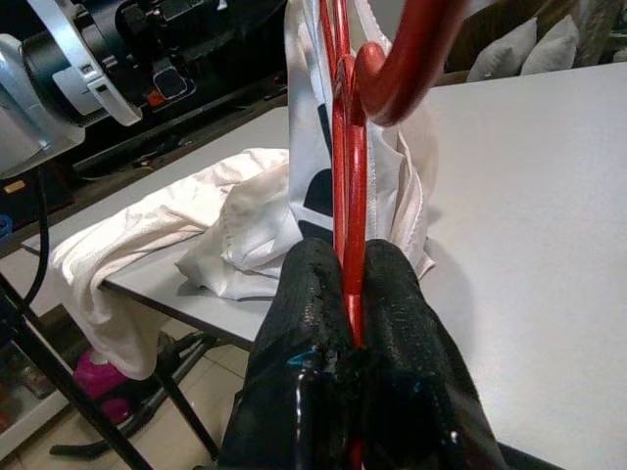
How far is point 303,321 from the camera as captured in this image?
6.2 cm

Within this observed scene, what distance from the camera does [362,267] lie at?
0.078 m

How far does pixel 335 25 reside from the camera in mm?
116

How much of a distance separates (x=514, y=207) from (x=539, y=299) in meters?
0.122

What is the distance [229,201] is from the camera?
14.18 inches

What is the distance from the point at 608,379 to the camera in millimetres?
198

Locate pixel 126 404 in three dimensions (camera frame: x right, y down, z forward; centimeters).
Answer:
(-54.2, 49.6, 112.5)

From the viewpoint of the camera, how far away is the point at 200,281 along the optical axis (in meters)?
0.374

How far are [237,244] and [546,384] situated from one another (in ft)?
0.826

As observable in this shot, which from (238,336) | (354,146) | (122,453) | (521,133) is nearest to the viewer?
(354,146)

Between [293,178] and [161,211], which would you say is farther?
[161,211]

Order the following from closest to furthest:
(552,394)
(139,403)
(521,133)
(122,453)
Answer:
(552,394) → (521,133) → (122,453) → (139,403)

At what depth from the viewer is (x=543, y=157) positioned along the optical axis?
1.365ft

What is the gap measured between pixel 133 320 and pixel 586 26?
1.462 meters

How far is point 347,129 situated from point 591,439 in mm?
190

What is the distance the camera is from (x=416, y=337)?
6.2cm

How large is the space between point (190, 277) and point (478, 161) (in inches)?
13.48

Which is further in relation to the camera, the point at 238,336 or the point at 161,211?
the point at 161,211

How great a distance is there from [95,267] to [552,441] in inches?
18.63

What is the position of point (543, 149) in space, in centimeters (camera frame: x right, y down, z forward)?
(25.1, -9.1, 43.1)

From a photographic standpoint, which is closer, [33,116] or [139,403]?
[33,116]

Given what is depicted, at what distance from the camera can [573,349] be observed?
21.7 centimetres

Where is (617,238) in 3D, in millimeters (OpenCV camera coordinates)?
(215, 4, 280)
